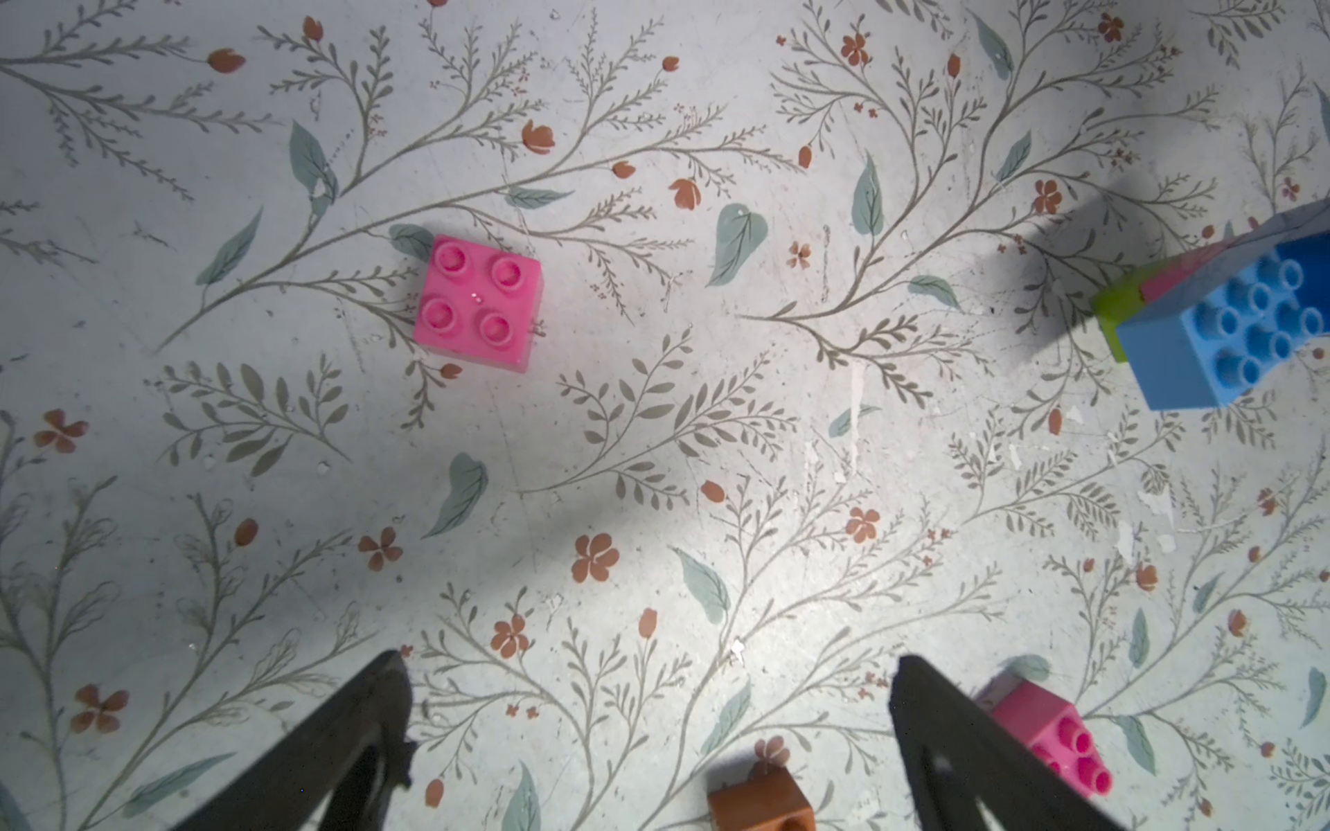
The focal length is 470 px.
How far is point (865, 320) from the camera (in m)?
0.188
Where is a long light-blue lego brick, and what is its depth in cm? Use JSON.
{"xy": [1212, 313], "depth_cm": 14.7}
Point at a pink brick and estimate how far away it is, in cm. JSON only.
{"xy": [482, 284], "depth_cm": 14.2}
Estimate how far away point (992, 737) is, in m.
0.072
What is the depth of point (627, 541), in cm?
16.6
